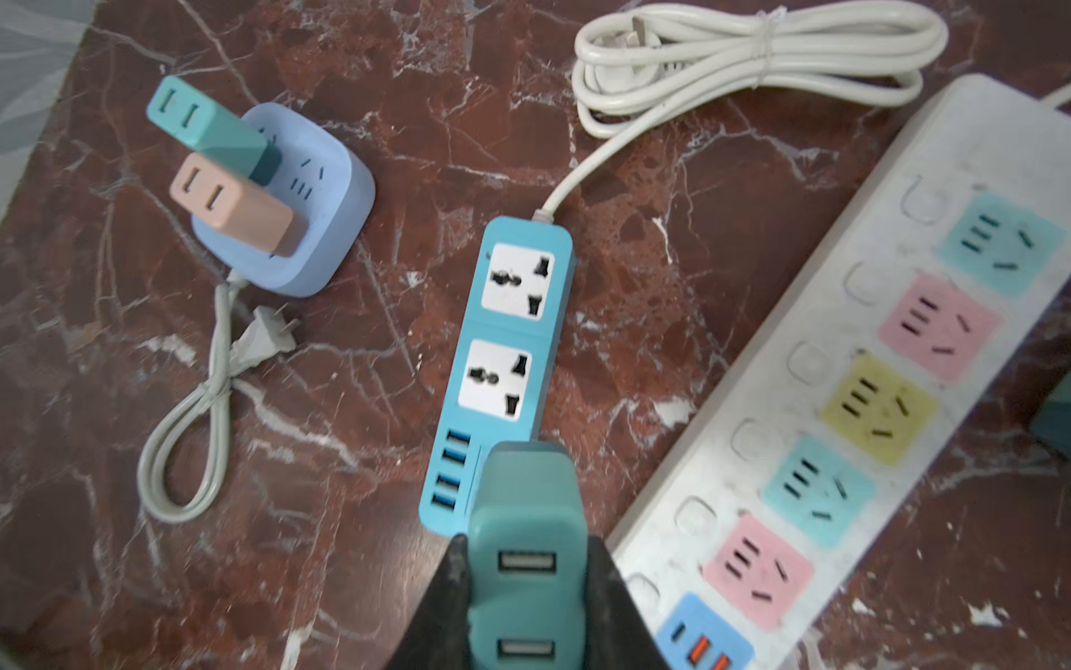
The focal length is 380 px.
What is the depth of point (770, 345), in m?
0.176
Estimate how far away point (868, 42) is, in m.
0.182
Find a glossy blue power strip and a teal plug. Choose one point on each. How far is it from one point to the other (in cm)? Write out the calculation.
Glossy blue power strip: pixel (470, 431), depth ≈ 19.7 cm
Teal plug: pixel (526, 526), depth ≈ 8.1 cm
Difference in the image plane ≈ 2.9 cm
Depth difference = 19.7 - 8.1 = 11.6 cm
Distance = √(difference in the image plane² + depth difference²) = √(2.9² + 11.6²) = 12.0 cm
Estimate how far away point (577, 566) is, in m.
0.079
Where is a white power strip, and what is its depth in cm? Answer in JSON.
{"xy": [931, 277], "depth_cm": 16.6}
